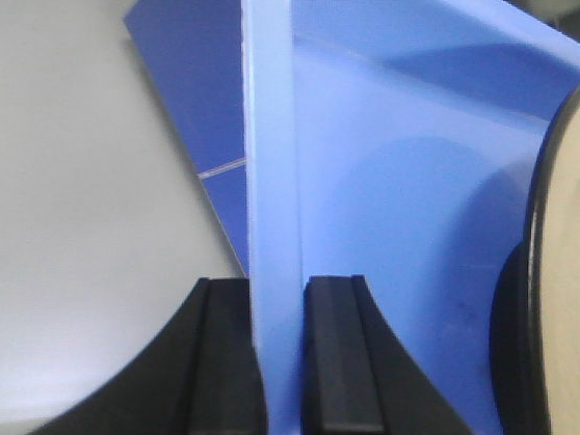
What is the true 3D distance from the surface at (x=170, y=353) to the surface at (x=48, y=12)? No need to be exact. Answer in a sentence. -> The distance is about 1419 millimeters.
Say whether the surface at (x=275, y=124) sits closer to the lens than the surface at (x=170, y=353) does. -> no
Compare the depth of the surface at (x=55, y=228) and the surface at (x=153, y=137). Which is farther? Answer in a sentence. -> The surface at (x=153, y=137) is deeper.
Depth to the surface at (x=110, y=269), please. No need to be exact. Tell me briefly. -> Roughly 1063 millimeters from the viewpoint.
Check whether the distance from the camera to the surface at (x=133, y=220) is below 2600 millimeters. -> yes
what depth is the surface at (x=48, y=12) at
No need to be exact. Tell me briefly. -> 1255 millimeters.
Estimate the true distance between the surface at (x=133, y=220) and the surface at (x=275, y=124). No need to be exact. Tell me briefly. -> 1040 millimeters
